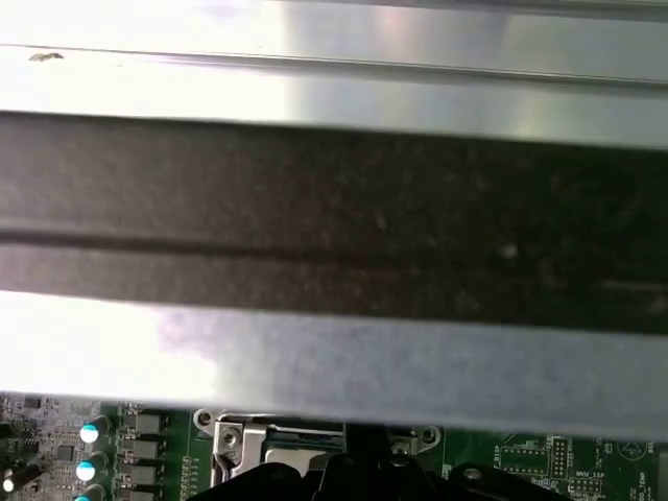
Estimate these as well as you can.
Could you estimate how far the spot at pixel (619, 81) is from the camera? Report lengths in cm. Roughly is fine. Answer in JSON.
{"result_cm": 21}

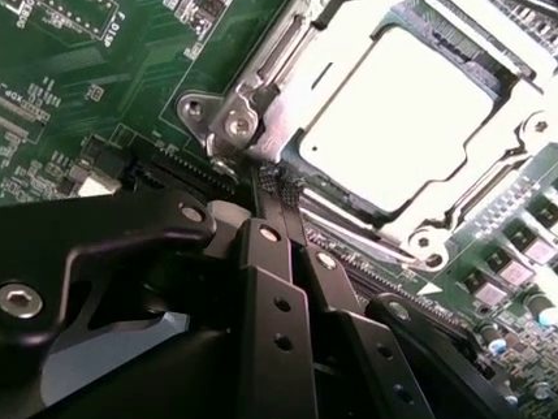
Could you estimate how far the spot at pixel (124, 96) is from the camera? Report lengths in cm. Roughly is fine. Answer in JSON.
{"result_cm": 14}

